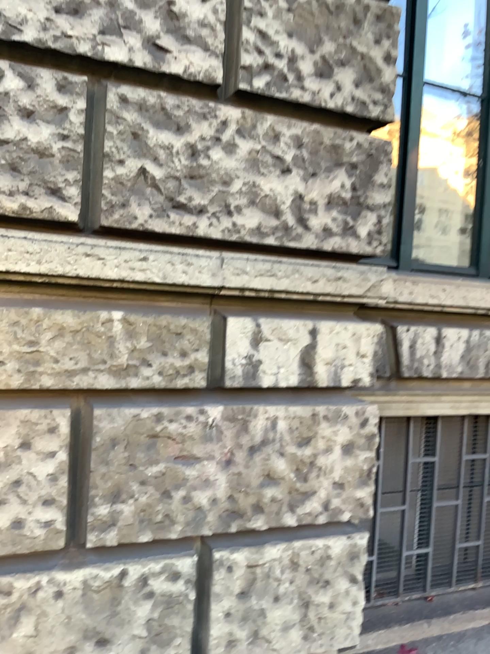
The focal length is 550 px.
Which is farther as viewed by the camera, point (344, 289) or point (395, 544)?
point (395, 544)

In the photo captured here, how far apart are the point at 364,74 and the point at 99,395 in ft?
4.95

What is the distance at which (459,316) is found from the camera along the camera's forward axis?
8.82 feet

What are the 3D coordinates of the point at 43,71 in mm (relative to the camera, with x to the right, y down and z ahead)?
(-598, -739, 1626)

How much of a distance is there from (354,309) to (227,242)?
0.75m

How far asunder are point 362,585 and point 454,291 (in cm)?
144

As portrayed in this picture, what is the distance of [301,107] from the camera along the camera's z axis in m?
1.98

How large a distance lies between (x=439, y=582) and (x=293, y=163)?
2363mm

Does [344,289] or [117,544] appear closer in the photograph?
[117,544]

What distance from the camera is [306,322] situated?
2021 mm

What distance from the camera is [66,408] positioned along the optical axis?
1.69m

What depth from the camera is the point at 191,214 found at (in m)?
1.82

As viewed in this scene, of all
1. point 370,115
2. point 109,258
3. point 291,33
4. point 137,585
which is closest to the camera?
point 109,258

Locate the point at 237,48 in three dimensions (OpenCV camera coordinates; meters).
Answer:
(-0.02, -0.92, 1.85)

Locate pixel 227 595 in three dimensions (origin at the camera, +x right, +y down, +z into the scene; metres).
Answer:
(-0.06, 0.97, 1.93)

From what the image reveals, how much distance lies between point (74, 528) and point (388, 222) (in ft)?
5.11

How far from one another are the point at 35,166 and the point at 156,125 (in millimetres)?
402

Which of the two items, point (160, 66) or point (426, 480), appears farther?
point (426, 480)

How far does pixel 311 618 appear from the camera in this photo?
2.06 m

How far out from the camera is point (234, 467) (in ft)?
6.29

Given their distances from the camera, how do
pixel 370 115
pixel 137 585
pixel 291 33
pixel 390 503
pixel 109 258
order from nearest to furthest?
pixel 109 258, pixel 137 585, pixel 291 33, pixel 370 115, pixel 390 503

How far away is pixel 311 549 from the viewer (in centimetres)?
205

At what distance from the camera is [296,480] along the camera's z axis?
2.01 metres
